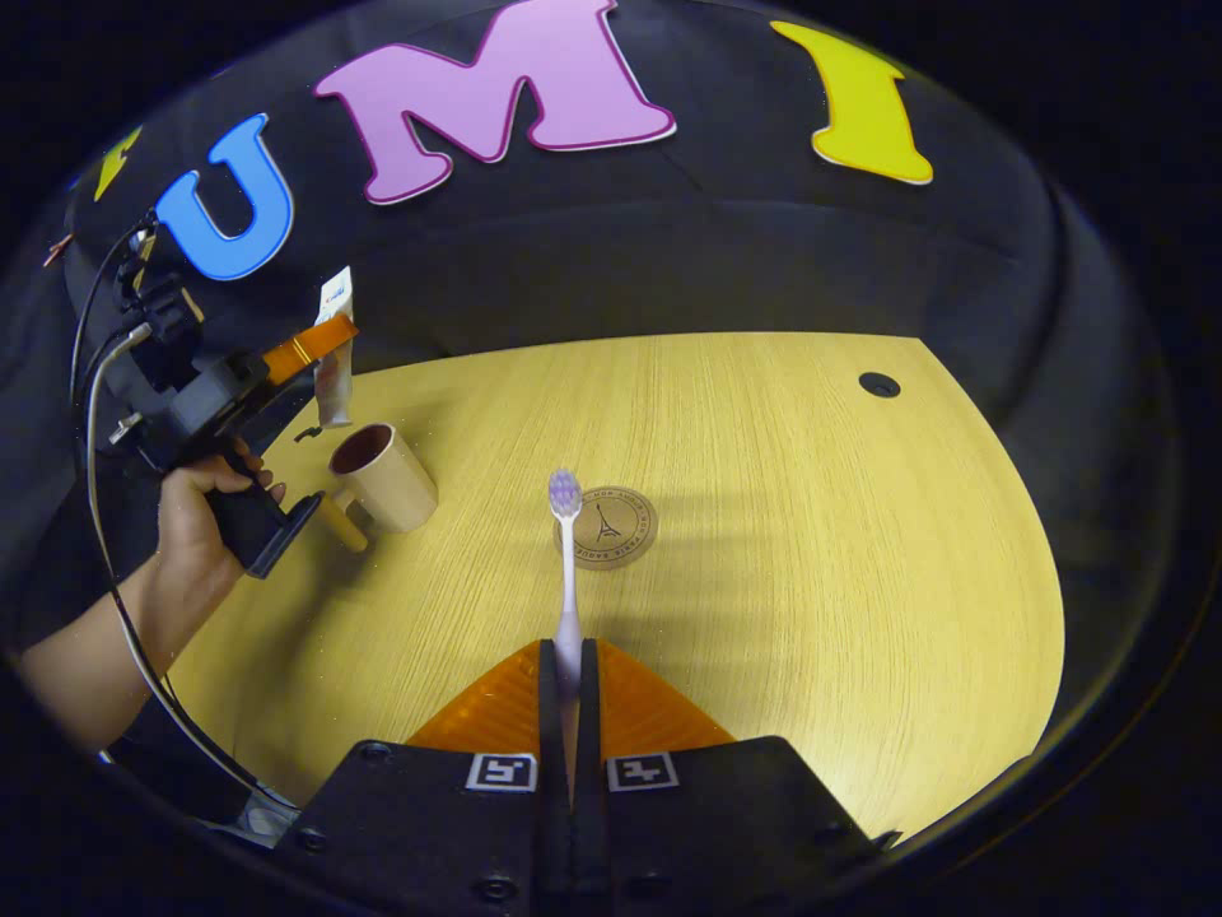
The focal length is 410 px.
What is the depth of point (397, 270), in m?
0.473
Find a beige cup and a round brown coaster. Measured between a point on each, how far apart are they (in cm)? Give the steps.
Beige cup: pixel (377, 469), depth ≈ 34.1 cm
Round brown coaster: pixel (615, 526), depth ≈ 34.5 cm
Difference in the image plane ≈ 21.7 cm
Depth difference = 34.5 − 34.1 = 0.4 cm
Total distance = √(difference in the image plane² + depth difference²) = √(21.7² + 0.4²) = 21.7 cm
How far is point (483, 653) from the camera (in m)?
0.283
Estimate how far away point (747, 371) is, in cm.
45.4
